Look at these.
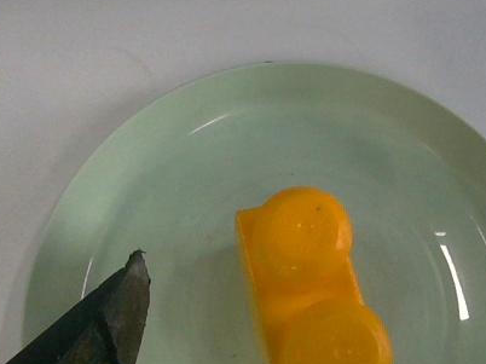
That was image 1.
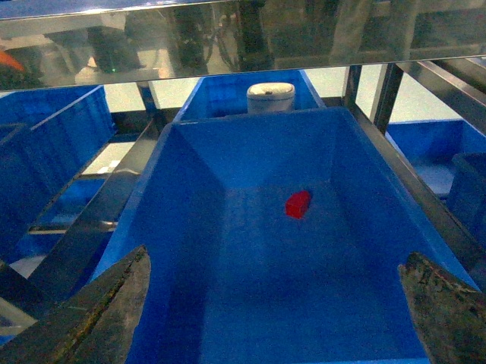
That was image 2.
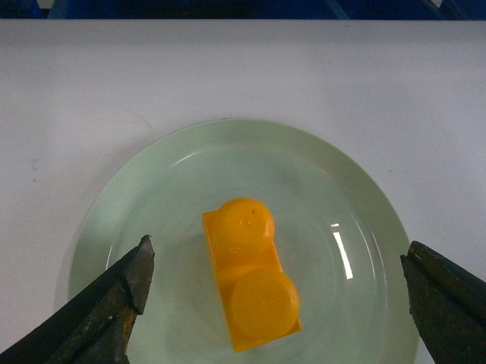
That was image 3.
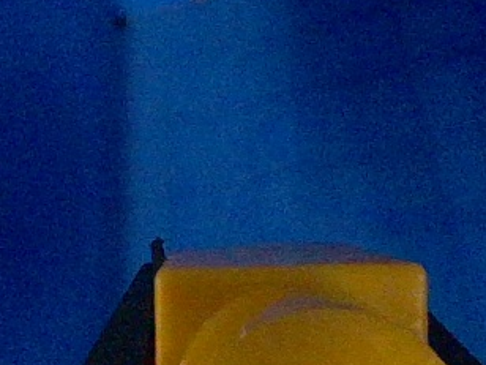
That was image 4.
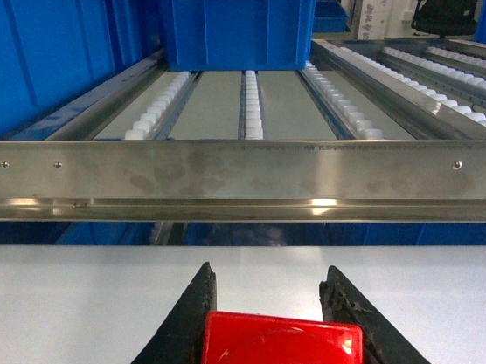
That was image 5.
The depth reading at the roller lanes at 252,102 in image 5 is 586 mm.
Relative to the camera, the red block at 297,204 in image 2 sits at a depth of 582 mm.
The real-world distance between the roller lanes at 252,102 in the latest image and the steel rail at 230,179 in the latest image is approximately 261 mm.
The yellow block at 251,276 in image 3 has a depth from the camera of 122 mm.
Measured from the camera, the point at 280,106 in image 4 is 269 mm away.
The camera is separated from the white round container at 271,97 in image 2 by 811 mm.
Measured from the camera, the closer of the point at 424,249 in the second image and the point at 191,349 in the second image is the point at 424,249 in the second image.
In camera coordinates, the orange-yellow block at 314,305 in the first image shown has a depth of 125 mm.
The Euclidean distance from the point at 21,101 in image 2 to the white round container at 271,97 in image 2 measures 876 mm.
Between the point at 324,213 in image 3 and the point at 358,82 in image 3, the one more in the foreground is the point at 324,213 in image 3.
